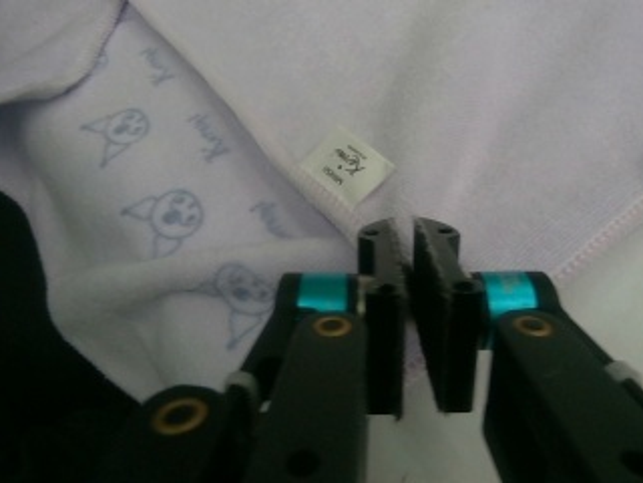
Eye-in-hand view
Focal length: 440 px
Question: Does the white label at pixel column 346, row 166 appear closer to the camera than the spot at column 433, row 254 in this picture?
Answer: no

Question: I want to know how far the spot at column 153, row 35 is from the camera. Round it.
Answer: 20 centimeters

Question: Guess how far the spot at column 292, row 222 is from the lens. Round it.
Answer: 14 centimeters

Question: For the log: distance between the white label at pixel column 346, row 166 and the spot at column 316, row 55? Round it.
Answer: 6 centimeters

